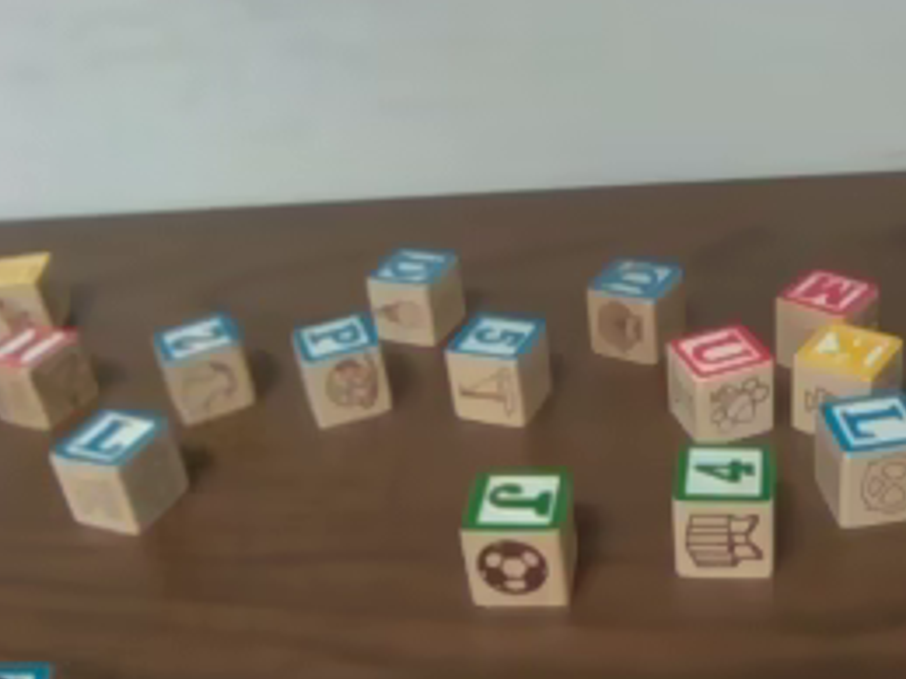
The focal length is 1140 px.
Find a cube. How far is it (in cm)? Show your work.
Position in the image: (519, 530)
Edge pixels: (519, 474), (519, 607)
Size in the image = 607 - 474 = 133 px
Actual size ≈ 4.0 cm
Depth = focal length * actual size / size in the image = 1140 * 4.0 / 133 = 34.3 cm
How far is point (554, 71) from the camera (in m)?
0.598
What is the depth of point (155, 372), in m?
0.493
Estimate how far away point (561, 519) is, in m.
0.339
